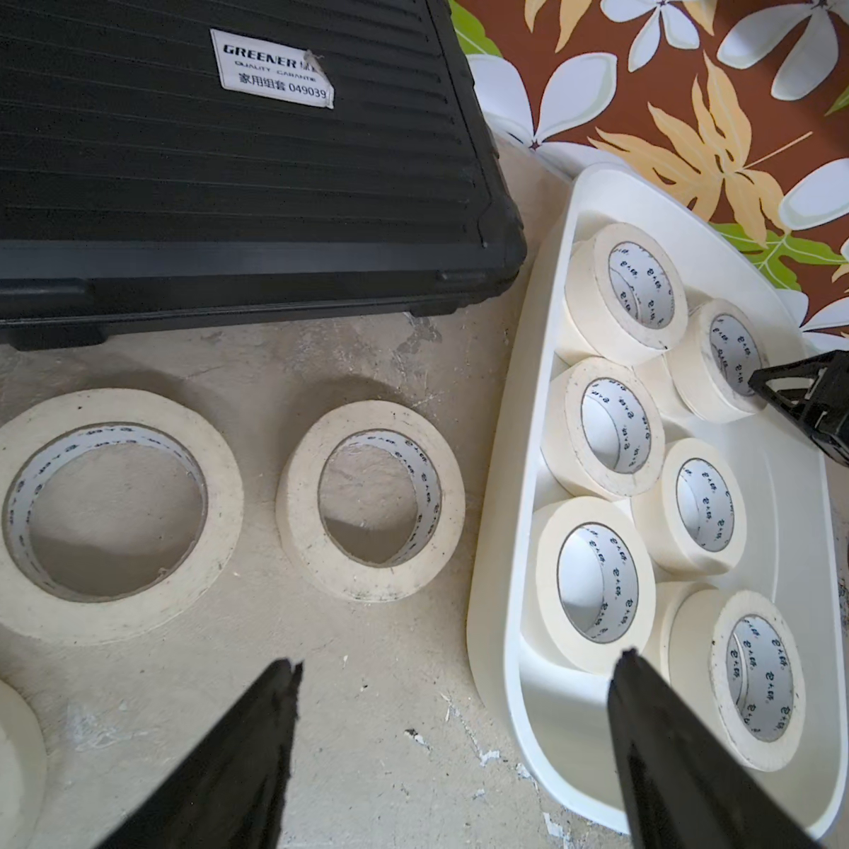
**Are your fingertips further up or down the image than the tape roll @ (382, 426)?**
Down

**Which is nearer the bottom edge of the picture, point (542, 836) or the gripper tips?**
Point (542, 836)

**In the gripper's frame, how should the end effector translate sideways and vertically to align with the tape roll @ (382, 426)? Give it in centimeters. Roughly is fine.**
Left 5 centimeters, down 6 centimeters

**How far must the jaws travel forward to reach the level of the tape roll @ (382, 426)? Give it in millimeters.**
Around 209 millimeters

